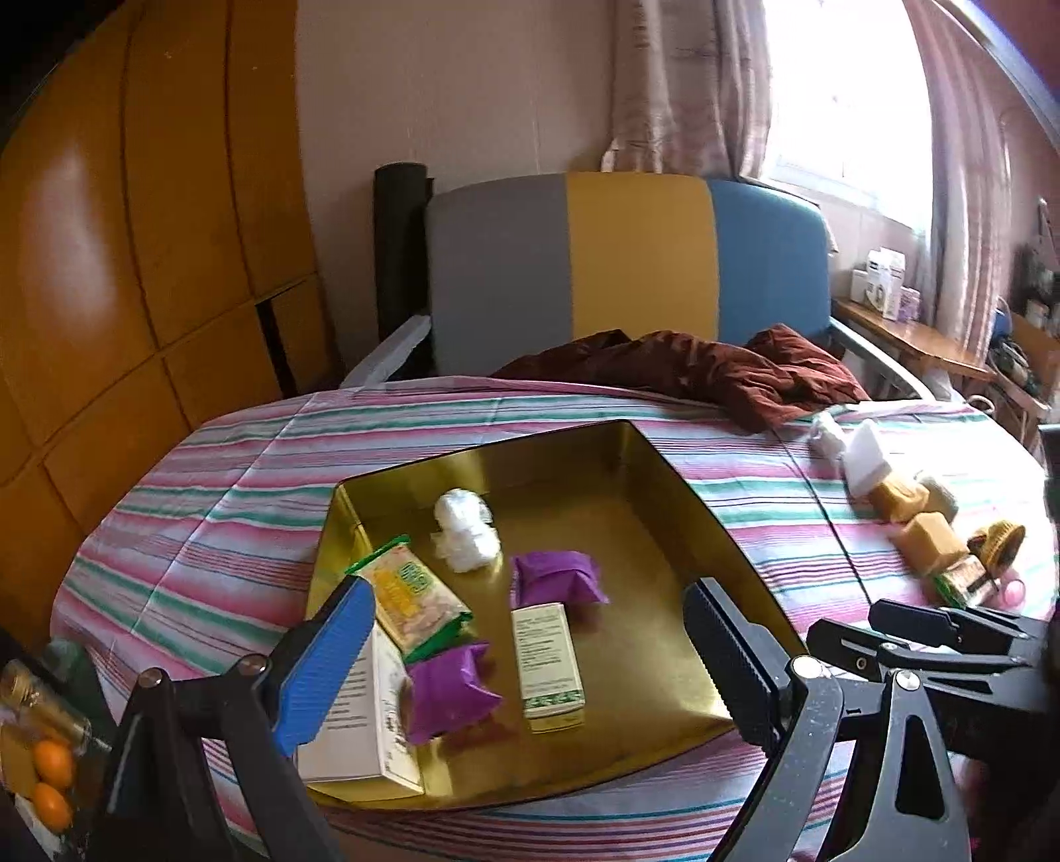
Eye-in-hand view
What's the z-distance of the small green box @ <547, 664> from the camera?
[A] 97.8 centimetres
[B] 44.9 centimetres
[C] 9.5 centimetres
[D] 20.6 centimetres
D
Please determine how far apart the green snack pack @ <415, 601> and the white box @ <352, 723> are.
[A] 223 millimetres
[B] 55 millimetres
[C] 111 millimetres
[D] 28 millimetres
C
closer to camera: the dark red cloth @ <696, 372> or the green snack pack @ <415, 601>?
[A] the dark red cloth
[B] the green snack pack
B
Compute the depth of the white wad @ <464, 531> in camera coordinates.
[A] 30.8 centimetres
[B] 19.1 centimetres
A
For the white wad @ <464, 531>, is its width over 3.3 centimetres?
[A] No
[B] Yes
B
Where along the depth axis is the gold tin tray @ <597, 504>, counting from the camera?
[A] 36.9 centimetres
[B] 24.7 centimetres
A
